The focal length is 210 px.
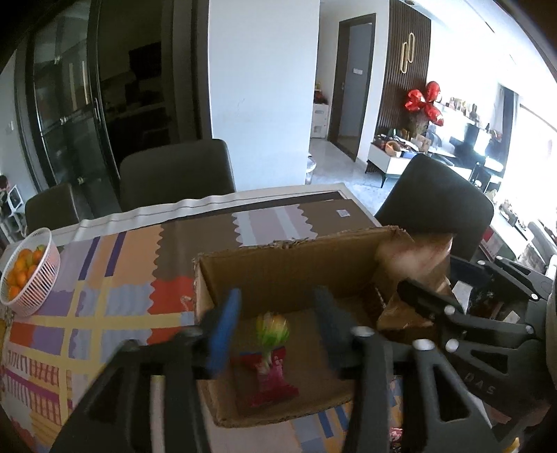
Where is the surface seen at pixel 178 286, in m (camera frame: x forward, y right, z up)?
(0.332, -0.166, -0.084)

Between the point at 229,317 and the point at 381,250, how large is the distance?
0.213 meters

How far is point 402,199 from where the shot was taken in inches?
26.07

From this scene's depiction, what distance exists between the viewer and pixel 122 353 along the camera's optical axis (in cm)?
6.1

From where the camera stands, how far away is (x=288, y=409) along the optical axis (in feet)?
0.651

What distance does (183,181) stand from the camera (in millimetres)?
585

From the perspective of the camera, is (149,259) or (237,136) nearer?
(149,259)

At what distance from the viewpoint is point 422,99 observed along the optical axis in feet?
5.256

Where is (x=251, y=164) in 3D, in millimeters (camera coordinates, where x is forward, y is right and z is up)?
(1287, -154, 452)

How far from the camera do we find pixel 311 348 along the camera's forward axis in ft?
0.856

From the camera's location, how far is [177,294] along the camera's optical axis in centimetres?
31.9

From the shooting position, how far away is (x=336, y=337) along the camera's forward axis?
0.077 metres

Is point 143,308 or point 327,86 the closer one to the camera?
point 143,308

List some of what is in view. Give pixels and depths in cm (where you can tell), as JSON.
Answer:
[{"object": "green lollipop", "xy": [272, 331]}, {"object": "bench", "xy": [115, 307], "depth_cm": 28.4}]

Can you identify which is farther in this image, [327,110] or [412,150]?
[327,110]

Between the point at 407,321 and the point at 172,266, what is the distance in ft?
1.229

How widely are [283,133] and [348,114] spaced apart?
2.371 m

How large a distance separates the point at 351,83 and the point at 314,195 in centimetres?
317.7
